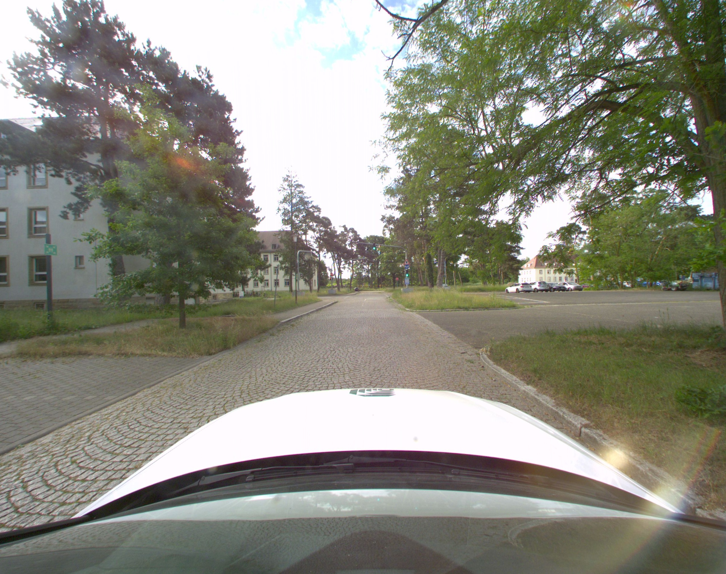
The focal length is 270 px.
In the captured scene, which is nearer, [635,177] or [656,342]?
[635,177]

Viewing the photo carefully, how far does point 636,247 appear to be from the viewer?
31.0m

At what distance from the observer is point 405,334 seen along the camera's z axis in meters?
8.41

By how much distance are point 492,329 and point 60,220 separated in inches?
1146

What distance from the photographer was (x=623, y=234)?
31.3 metres

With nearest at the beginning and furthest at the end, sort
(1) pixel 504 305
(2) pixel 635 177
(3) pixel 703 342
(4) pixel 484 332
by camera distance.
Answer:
(2) pixel 635 177
(3) pixel 703 342
(4) pixel 484 332
(1) pixel 504 305

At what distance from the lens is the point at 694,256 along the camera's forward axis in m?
2.35

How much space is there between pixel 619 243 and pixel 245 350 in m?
45.4

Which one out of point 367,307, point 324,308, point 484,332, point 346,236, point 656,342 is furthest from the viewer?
point 346,236

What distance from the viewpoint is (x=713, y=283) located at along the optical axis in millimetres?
4173

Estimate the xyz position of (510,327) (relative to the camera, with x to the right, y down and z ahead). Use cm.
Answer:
(486, 141, 926)

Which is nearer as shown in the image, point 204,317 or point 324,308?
point 204,317

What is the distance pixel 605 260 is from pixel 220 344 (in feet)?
32.0

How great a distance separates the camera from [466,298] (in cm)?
1816

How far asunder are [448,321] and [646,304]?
528 inches

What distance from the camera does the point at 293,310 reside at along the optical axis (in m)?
17.5

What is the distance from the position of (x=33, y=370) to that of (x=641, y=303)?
25.8 meters

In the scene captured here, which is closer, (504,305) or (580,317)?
(580,317)

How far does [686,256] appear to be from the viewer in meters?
2.36

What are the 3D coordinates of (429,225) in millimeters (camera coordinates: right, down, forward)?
(1898, -1839, 8404)

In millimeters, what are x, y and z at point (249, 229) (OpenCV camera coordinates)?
(-4127, -1919, 9427)

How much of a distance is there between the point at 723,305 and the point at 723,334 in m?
0.44

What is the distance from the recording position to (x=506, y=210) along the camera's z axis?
17.8 ft
